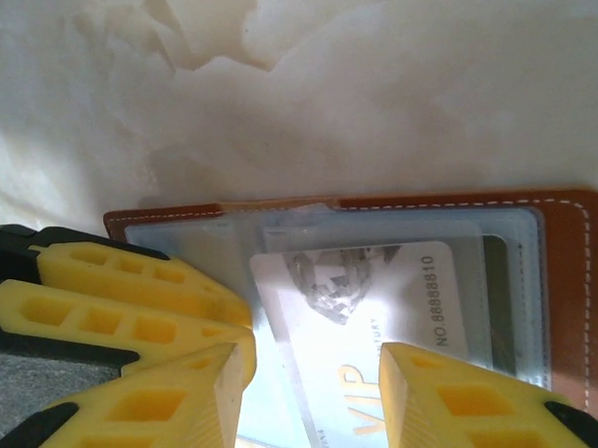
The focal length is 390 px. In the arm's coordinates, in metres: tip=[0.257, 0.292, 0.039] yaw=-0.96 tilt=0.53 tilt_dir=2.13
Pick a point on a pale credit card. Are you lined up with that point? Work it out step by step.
Pale credit card: pixel (388, 289)
Spot straight below the gripper: (341, 321)
Offset right in the picture: about 0.011 m
Offset up in the picture: about 0.013 m
Picture right, in the arm's axes = (cos(yaw), sin(yaw)) = (cos(-0.96), sin(-0.96)) = (0.574, -0.819)
Picture up, in the arm's axes = (-sin(yaw), cos(yaw)) = (0.819, 0.574)
Move = offset right * picture right + offset up * picture up = 0.011 * (0.574, -0.819) + 0.013 * (0.819, 0.574) = (0.017, -0.002) m
Goal = tip + move = (0.257, 0.292) + (0.017, -0.002) = (0.274, 0.290) m
Length of the move = sqrt(0.017^2 + (-0.002)^2) = 0.017 m
Lined up (within 0.02 m)? 0.017 < 0.02, so yes
